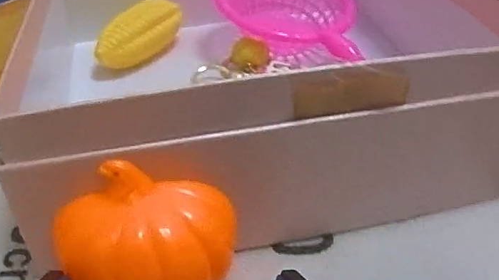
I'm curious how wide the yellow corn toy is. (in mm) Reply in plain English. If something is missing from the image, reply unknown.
Around 33 mm across.
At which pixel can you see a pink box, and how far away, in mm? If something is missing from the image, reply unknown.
(347, 173), 168 mm
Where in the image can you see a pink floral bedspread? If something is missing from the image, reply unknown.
unknown
